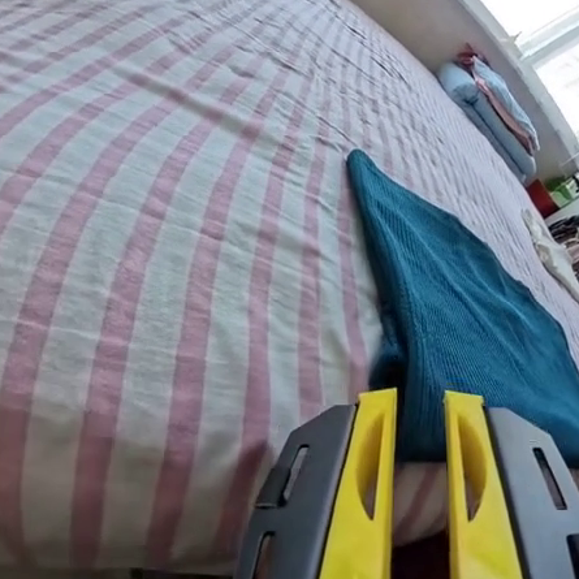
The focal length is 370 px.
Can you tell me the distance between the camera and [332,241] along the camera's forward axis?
42.1 centimetres

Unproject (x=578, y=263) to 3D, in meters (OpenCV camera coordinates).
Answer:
(2.102, -0.331, 2.207)

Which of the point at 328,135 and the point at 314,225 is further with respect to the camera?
the point at 328,135

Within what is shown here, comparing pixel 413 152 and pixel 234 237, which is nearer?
pixel 234 237

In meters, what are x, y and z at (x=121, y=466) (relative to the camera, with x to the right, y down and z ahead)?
(-0.107, 0.095, 0.199)

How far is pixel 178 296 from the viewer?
26.7 cm

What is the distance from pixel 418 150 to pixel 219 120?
62.5 cm

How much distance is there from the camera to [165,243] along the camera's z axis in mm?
284

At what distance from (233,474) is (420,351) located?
199 mm

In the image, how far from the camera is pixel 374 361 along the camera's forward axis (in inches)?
13.12

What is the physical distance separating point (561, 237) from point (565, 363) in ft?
7.73

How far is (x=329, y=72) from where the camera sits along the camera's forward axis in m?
0.86

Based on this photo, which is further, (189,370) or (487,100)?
(487,100)

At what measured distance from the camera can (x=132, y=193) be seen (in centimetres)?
29.0

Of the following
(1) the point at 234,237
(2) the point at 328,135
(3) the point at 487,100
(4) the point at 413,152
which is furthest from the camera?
(3) the point at 487,100

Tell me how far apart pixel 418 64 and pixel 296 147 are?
7.431 feet

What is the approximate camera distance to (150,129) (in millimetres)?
352

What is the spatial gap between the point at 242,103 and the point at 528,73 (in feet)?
10.79

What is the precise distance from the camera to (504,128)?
216.5 cm

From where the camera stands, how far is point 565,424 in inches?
17.03

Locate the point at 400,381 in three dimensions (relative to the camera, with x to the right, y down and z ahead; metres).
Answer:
(0.099, 0.082, 0.316)

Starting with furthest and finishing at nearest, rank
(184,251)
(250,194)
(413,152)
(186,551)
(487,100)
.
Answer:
(487,100) → (413,152) → (250,194) → (184,251) → (186,551)

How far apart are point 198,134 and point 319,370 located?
28.4 cm
